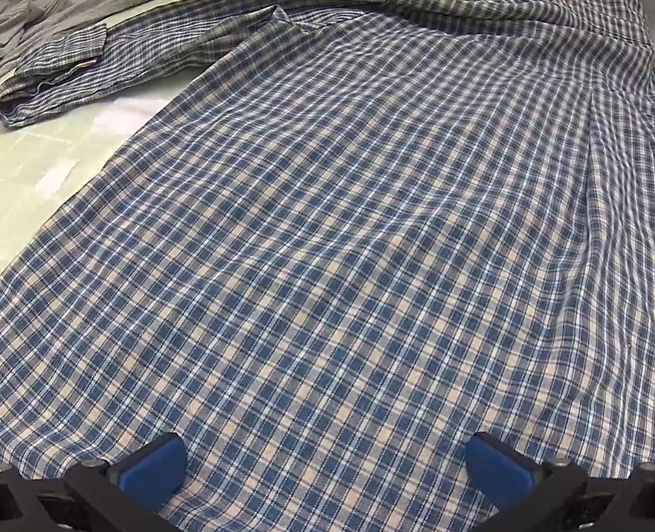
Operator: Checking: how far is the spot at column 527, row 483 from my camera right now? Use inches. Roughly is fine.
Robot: 3 inches.
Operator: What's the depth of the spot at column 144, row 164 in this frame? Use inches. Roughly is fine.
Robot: 8 inches.
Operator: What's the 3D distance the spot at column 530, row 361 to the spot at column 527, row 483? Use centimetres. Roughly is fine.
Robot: 8 centimetres.
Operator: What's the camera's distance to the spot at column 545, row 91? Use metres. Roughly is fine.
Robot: 0.27 metres.
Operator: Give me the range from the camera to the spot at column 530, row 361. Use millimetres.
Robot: 153 millimetres.
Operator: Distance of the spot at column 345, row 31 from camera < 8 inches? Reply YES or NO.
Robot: NO.
